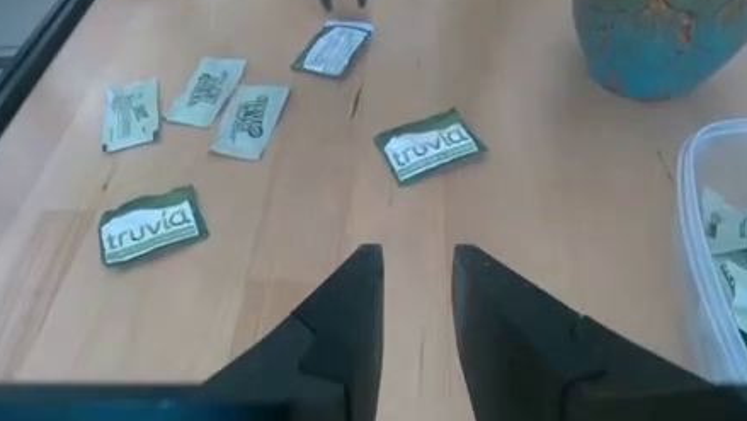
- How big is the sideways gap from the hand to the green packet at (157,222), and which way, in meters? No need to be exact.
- Left 0.12 meters
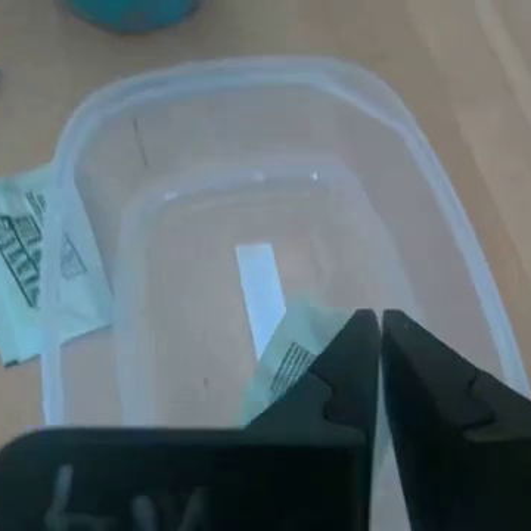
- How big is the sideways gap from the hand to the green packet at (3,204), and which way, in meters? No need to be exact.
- Left 0.12 meters
